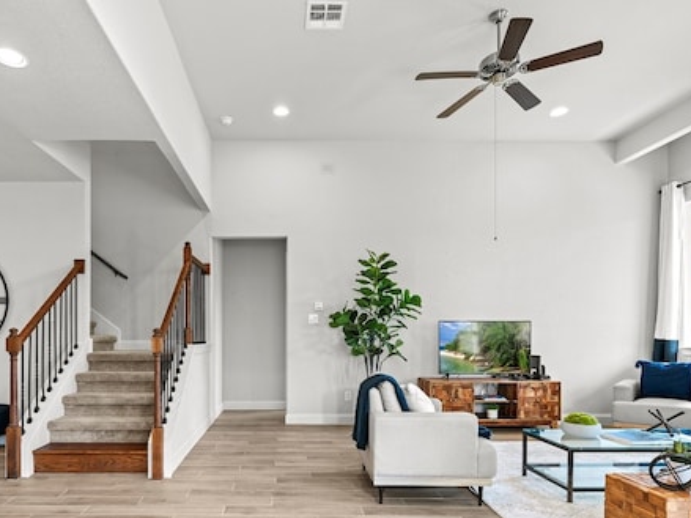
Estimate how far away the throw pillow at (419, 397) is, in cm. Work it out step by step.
Edges: (410, 382), (426, 412)
Real span ≈ 26.1 cm
Span in the image = √((426 − 410)² + (412 − 382)²) = 34 px
Focal length ≈ 570 px
Depth = focal length × real span / span in the image = 570 × 26.1 / 34 = 437.6 cm
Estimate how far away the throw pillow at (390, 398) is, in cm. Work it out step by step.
Edges: (383, 382), (394, 412)
Real span ≈ 23.0 cm
Span in the image = √((394 − 383)² + (412 − 382)²) = 32 px
Depth = focal length × real span / span in the image = 570 × 23.0 / 32 = 409.7 cm
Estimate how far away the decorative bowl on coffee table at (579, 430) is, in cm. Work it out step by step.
Edges: (561, 426), (602, 429)
Real span ≈ 30.3 cm
Span in the image = √((602 − 561)² + (429 − 426)²) = 41 px
Depth = focal length × real span / span in the image = 570 × 30.3 / 41 = 421.2 cm
